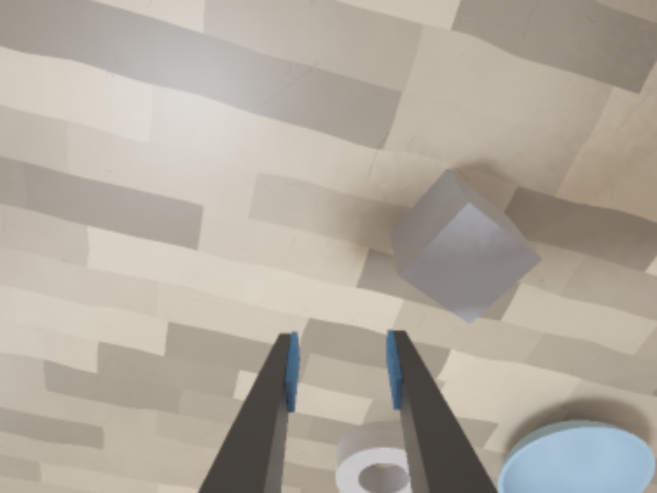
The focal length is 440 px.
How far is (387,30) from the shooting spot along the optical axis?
170 mm

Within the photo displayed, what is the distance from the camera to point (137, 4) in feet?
0.56

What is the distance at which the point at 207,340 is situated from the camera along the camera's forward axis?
9.68 inches

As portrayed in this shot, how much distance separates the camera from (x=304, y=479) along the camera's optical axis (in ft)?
0.99

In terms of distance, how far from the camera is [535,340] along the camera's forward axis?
237 mm

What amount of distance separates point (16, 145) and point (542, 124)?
230mm

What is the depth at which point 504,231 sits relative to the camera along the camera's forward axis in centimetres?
16.4

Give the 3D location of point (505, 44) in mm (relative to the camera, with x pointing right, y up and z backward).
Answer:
(70, 79, -170)

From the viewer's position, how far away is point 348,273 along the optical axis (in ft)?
0.73

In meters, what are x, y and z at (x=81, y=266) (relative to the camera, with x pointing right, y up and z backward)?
(-0.126, -0.010, -0.226)

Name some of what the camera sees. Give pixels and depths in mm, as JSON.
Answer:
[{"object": "bowl", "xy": [575, 471], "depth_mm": 282}, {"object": "block", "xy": [460, 249], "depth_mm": 168}]

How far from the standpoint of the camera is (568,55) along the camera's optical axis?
0.17 m
